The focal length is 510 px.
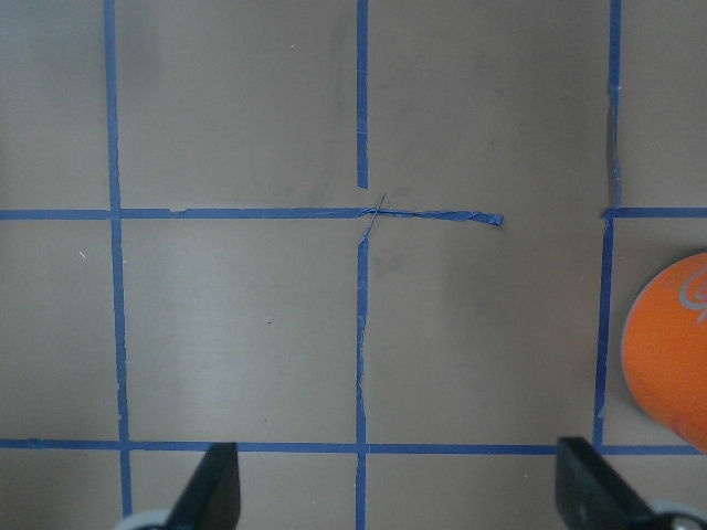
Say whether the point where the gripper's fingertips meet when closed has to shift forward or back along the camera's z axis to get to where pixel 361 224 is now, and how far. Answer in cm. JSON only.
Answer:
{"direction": "forward", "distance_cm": 34.0}

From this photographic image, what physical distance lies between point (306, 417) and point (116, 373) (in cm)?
19.9

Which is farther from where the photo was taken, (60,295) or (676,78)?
(60,295)

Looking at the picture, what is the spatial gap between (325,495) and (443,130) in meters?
0.39

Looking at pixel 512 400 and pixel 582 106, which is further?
pixel 512 400

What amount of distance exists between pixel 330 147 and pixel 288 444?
30.2 centimetres

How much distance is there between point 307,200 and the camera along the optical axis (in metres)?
0.50

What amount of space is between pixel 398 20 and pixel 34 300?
0.45 meters

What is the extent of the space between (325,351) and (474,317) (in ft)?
0.50

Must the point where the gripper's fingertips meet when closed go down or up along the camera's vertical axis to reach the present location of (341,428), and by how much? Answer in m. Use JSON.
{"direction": "down", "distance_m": 0.108}

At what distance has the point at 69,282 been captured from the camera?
1.686 feet

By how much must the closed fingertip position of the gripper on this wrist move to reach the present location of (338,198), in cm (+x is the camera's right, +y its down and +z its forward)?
(-2.8, -12.4, 33.8)

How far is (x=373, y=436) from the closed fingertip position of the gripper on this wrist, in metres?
0.38

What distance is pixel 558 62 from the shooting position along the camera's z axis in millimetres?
480

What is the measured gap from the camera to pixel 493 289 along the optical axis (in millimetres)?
504

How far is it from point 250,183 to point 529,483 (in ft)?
1.36

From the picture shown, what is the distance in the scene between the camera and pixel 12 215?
0.51 m

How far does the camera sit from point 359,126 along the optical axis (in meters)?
0.49

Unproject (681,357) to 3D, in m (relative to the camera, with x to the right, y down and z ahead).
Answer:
(0.255, 0.071, 0.400)

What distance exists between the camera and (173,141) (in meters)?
0.50

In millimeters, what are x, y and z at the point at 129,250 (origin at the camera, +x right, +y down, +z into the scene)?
(-224, -16, 509)

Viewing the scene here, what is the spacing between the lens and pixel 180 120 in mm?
495

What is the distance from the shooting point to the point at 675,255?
0.50m

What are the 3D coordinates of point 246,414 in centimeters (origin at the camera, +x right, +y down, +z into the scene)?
(-11.0, 15.1, 52.4)

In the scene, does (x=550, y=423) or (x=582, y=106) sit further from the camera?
(x=550, y=423)
